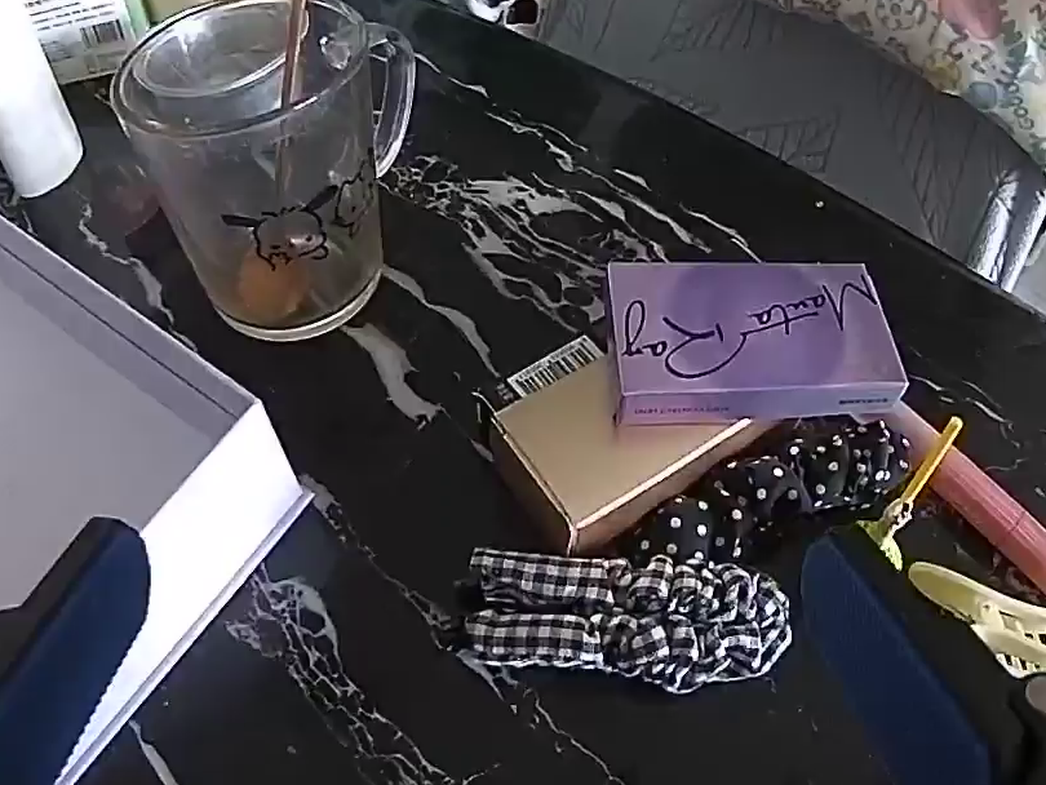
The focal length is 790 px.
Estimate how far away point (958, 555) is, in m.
0.224
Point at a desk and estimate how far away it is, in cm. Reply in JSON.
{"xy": [601, 224], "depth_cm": 33.5}
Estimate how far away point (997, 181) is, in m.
0.405
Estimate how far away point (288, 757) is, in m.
0.199
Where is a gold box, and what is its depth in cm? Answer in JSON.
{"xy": [601, 479], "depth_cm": 21.5}
